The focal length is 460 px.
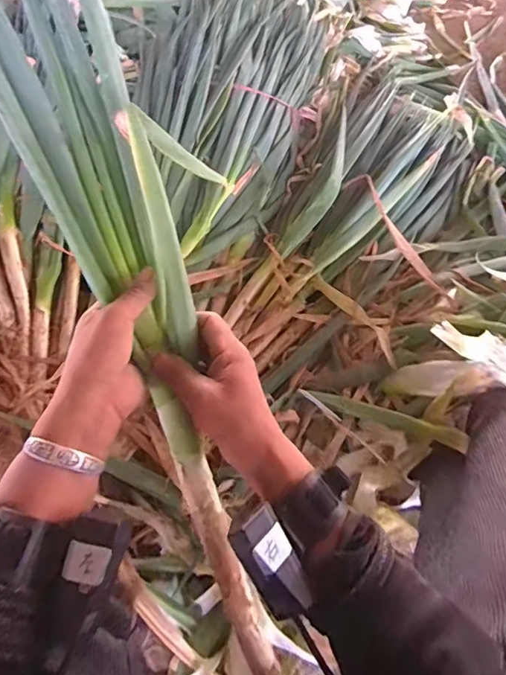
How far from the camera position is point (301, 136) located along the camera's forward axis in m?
1.059

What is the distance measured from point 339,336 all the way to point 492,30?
4.496 feet

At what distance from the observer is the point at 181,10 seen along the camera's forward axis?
0.966 metres

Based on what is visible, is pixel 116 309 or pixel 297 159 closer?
pixel 116 309

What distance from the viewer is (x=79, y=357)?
1.233ft

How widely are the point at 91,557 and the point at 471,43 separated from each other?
1769 mm

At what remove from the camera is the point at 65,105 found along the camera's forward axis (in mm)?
410

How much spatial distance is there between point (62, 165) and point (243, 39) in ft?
2.722

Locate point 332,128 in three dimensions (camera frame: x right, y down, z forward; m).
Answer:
(0.196, -0.512, 1.018)

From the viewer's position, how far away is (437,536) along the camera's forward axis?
66.3 cm

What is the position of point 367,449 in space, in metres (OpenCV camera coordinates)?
(0.193, 0.171, 0.836)

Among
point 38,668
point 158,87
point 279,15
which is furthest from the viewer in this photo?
point 279,15

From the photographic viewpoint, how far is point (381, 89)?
1.075 m

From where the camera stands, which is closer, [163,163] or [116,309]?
[116,309]

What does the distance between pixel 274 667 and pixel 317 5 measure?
55.15 inches

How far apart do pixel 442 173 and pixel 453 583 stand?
2.903ft

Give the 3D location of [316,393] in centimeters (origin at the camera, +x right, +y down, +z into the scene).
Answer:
(11.4, 8.3, 85.8)

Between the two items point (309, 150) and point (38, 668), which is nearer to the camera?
point (38, 668)

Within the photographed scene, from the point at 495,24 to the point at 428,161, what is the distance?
92.6cm

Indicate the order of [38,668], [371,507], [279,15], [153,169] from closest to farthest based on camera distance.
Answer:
[38,668] → [153,169] → [371,507] → [279,15]

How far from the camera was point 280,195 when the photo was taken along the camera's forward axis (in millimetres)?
998

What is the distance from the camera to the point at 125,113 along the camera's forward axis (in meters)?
0.376

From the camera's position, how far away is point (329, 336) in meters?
0.912
